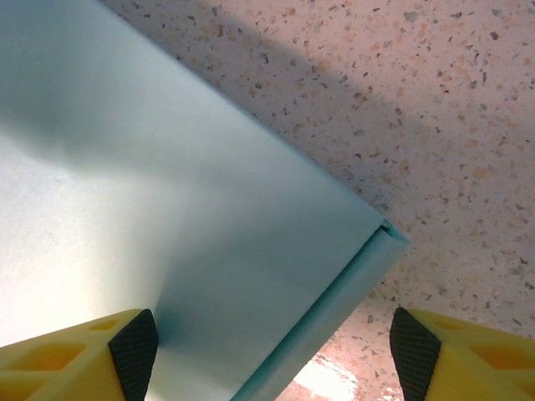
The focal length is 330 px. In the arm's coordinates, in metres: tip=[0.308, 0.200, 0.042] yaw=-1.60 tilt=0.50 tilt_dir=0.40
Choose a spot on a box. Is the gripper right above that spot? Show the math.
Box: pixel (168, 210)
Where the gripper would land: (273, 325)
Error right in the picture ~ -0.028 m
Error up in the picture ~ 0.033 m
Picture right, in the arm's axes = (cos(yaw), sin(yaw)) = (cos(-1.60), sin(-1.60)) = (-0.029, -1.000)
Picture up, in the arm's axes = (-sin(yaw), cos(yaw)) = (1.000, -0.029)
Move = error right * picture right + error up * picture up = -0.028 * (-0.029, -1.000) + 0.033 * (1.000, -0.029) = (0.034, 0.027) m
Goal = tip + move = (0.308, 0.200) + (0.034, 0.027) = (0.342, 0.227) m
Distance to move = sqrt(0.034**2 + 0.027**2) = 0.043 m
Lined up (within 0.02 m)? 0.043 >= 0.02, so no
